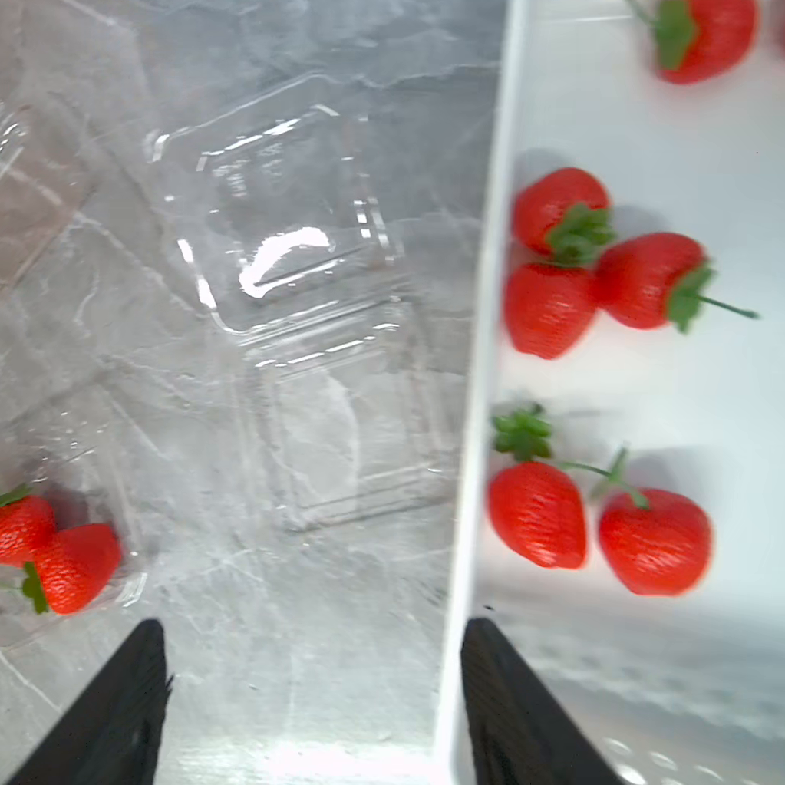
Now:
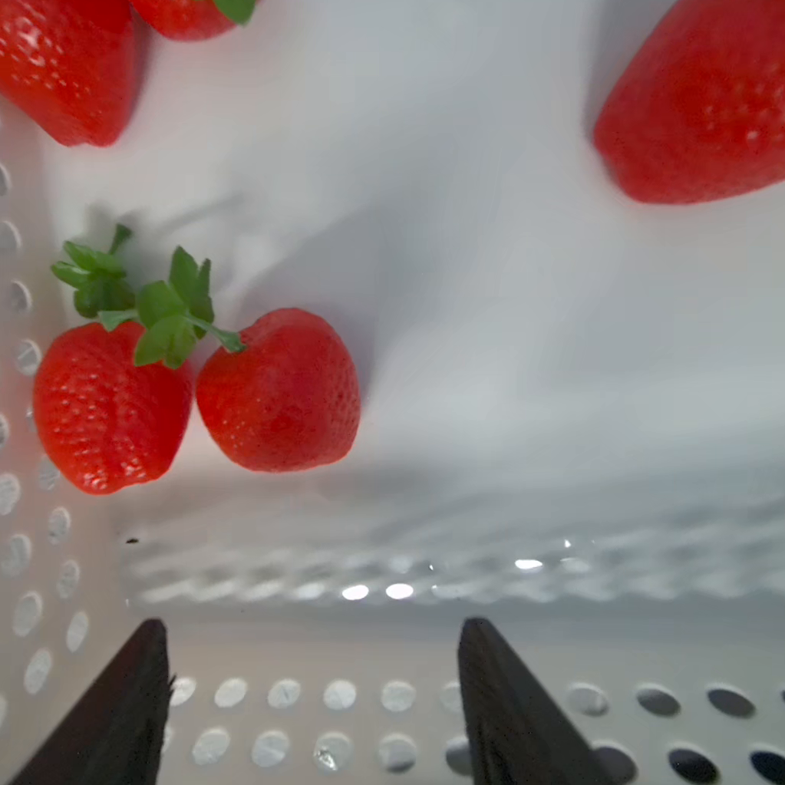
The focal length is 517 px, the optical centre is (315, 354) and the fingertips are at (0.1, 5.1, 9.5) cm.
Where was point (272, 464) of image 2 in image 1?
[642, 586]
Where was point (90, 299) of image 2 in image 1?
[508, 442]
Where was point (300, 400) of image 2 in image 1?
[680, 551]
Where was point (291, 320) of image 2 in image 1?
[680, 500]
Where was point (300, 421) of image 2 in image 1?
[676, 564]
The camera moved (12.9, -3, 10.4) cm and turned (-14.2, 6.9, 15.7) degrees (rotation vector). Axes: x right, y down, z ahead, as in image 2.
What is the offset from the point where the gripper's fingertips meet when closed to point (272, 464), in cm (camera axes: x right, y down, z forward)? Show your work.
Same point in image 1: (642, 586)
Lens distortion: small
With the camera's turn undone = (642, 586) rotated by (14.2, -6.9, -15.7) degrees = (574, 361)
Parallax in x = 574 - 272 = 302 px
Pixels from centre = 574 - 315 = 259 px
Depth = (focal length * move right - pixels from centre * move ahead) / parallax = (517 * 12.9 - 259 * 10.4) / 302 = (6669.3 - 2693.6) / 302 = 3975.7 / 302 = 13.2 cm
Right of the camera ~ -1.1 cm
Down from the camera ~ 2.6 cm
From the fingertips = (right, down, depth) - fingertips = (-1.1, 2.6, 13.2) - (0.1, 5.1, 9.5) = (-1.2, -2.5, 3.7) cm
Between the fingers? no
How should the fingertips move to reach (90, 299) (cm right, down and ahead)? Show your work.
Same point in image 1: (508, 442)
Lens distortion: small
With the camera's turn undone = (508, 442) rotated by (14.2, -6.9, -15.7) degrees = (439, 268)
Parallax in x = 439 - 90 = 349 px
Pixels from centre = 439 - 315 = 124 px
Depth = (focal length * move right - pixels from centre * move ahead) / parallax = (517 * 12.9 - 124 * 10.4) / 349 = (6669.3 - 1289.6) / 349 = 5379.7 / 349 = 15.4 cm
Right of the camera = (x - centre x) * depth / focal length = (90 - 315) * 15.4 / 517 = -6.7 cm
Down from the camera = (y - centre y) * depth / focal length = (299 - 354) * 15.4 / 517 = -1.6 cm
From the fingertips = (right, down, depth) - fingertips = (-6.7, -1.6, 15.4) - (0.1, 5.1, 9.5) = (-6.8, -6.7, 5.9) cm
Between the fingers? no
